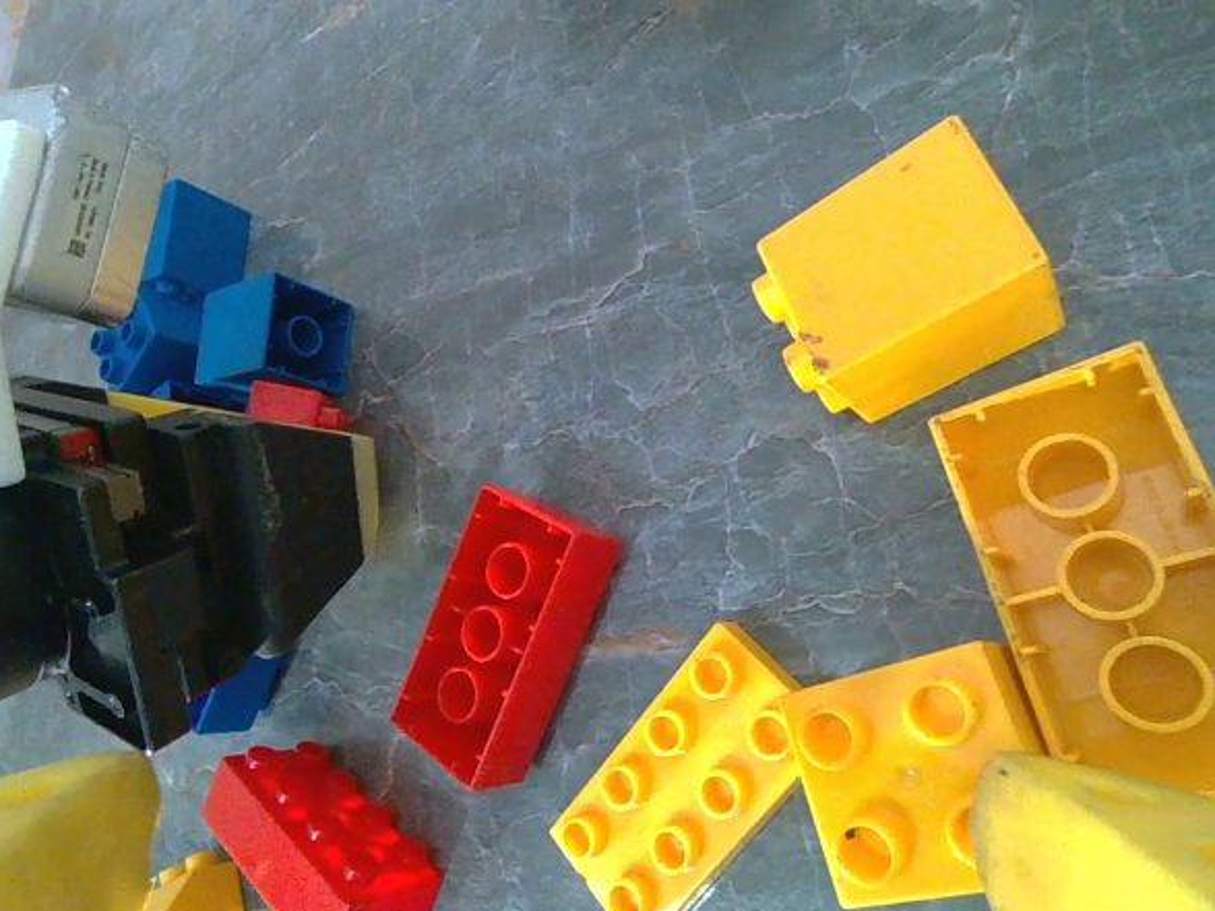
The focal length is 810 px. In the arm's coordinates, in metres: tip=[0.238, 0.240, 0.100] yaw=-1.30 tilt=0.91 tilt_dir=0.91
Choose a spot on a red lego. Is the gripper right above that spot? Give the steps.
Red lego: at (530, 573)
Where the gripper would land: (805, 751)
Offset right in the image ≈ -0.056 m
Offset up in the image ≈ 0.037 m
Image right, in the arm's axes = (cos(yaw), sin(yaw)) = (cos(-1.30), sin(-1.30)) = (0.267, -0.964)
Image up, in the arm's axes = (-sin(yaw), cos(yaw)) = (0.964, 0.267)
Move = offset right * image right + offset up * image up = -0.056 * (0.267, -0.964) + 0.037 * (0.964, 0.267) = (0.021, 0.064) m
Goal = tip + move = (0.238, 0.240) + (0.021, 0.064) = (0.259, 0.304) m
Length of the move = sqrt(0.021^2 + 0.064^2) = 0.067 m
Lined up (within 0.02 m)? 0.067 >= 0.02, so no
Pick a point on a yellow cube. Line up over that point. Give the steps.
Yellow cube: at (908, 279)
Where the gripper would land: (805, 751)
Offset right in the image ≈ 0.032 m
Offset up in the image ≈ 0.077 m
Image right, in the arm's axes = (cos(yaw), sin(yaw)) = (cos(-1.30), sin(-1.30)) = (0.267, -0.964)
Image up, in the arm's axes = (-sin(yaw), cos(yaw)) = (0.964, 0.267)
Move = offset right * image right + offset up * image up = 0.032 * (0.267, -0.964) + 0.077 * (0.964, 0.267) = (0.083, -0.010) m
Goal = tip + move = (0.238, 0.240) + (0.083, -0.010) = (0.321, 0.230) m
Length of the move = sqrt(0.083^2 + (-0.010)^2) = 0.084 m
Lined up before the move (within 0.02 m)? 0.084 >= 0.02, so no
